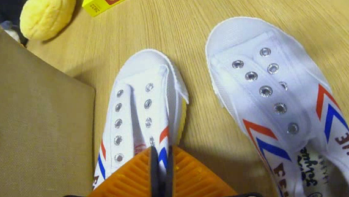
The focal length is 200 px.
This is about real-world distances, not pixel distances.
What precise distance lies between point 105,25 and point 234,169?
0.35 metres

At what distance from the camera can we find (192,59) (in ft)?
0.74

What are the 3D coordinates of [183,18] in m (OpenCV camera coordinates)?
(0.014, -0.128, 0.264)

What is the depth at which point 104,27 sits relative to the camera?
1.131 feet

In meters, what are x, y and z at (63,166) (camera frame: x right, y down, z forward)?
(-0.114, 0.088, 0.179)

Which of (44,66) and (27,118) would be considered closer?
(27,118)

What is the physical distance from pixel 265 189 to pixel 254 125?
69 millimetres

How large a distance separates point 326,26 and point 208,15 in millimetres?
156

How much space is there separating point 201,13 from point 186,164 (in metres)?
0.23

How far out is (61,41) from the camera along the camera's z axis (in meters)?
0.41

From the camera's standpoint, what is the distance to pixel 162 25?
27.7 centimetres

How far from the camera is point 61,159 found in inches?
7.11

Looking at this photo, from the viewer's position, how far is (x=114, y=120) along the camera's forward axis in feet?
0.59

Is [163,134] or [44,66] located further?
[44,66]

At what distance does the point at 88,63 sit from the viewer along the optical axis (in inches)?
12.52

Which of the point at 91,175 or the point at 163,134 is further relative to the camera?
the point at 91,175

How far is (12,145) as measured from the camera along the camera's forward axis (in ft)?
0.42
